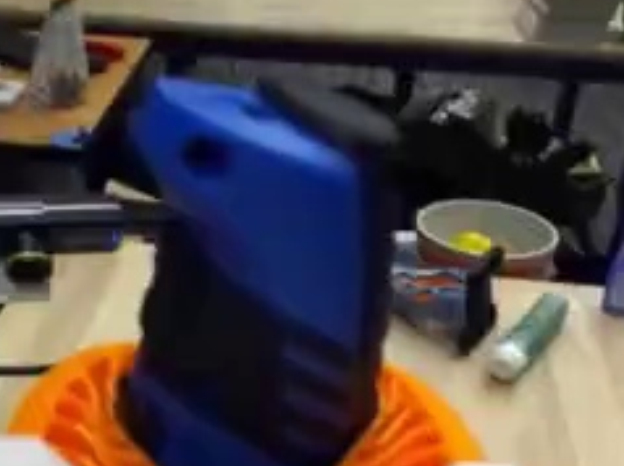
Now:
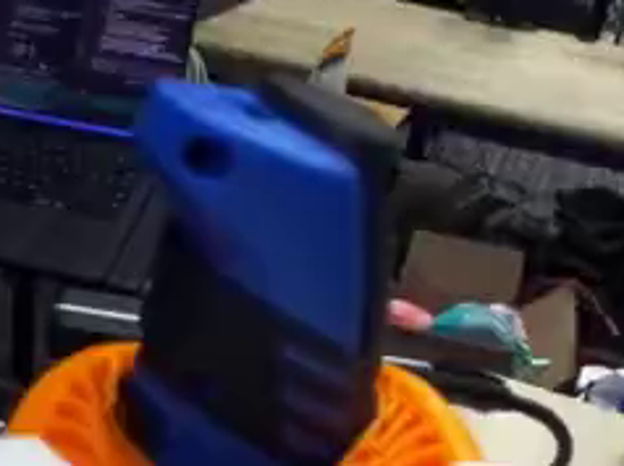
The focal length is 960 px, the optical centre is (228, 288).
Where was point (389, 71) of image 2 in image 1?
[129, 6]
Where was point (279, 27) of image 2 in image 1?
out of view
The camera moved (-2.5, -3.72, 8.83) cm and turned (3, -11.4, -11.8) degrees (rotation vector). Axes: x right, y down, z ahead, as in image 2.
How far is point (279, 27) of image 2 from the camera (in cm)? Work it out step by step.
Same point in image 1: out of view, so can't triangulate
Depth by eye ≈ 243.9 cm
